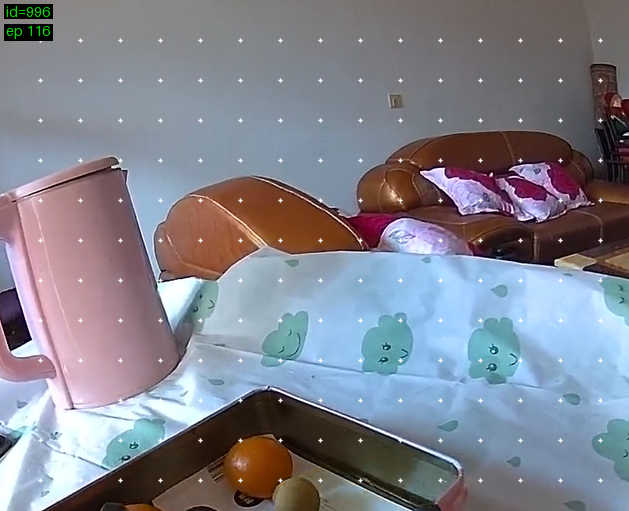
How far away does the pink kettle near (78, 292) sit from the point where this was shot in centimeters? 39 cm.
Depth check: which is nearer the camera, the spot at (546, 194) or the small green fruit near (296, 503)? The small green fruit near (296, 503).
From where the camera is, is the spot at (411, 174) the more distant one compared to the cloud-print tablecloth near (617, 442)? Yep.
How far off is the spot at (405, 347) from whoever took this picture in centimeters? 40 cm.
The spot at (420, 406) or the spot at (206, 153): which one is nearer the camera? The spot at (420, 406).
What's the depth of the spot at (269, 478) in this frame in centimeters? 25 cm.
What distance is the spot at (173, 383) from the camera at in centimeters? 42 cm.
